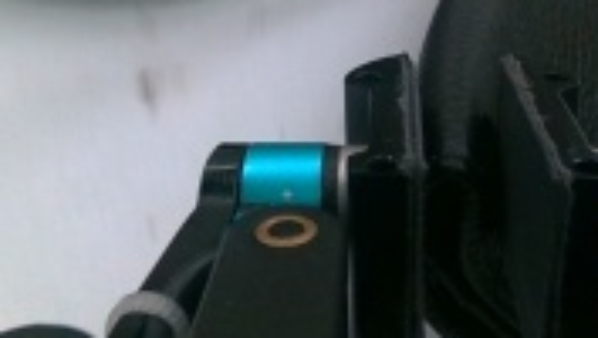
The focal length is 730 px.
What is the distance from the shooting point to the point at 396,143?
0.286ft

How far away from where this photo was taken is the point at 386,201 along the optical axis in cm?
8.3

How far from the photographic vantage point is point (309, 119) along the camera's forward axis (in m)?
0.20

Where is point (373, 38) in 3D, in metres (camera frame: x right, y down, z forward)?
(0.024, -0.041, 0.229)

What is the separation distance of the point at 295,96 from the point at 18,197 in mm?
76

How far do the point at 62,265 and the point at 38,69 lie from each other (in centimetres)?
7.0

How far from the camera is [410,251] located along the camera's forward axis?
0.275 ft

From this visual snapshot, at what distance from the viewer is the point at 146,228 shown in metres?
0.18

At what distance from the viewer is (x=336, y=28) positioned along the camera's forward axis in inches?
9.13

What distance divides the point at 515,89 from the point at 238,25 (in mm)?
147

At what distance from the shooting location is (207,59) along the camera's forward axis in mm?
222

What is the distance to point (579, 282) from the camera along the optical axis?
79mm

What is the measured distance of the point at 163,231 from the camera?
18.1 centimetres

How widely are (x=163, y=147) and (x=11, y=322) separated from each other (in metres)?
0.06

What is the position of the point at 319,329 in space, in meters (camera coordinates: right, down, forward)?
(0.002, 0.013, 0.062)

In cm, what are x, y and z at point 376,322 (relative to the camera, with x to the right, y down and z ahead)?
(0.9, 1.8, 8.7)

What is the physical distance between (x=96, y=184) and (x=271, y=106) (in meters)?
0.05
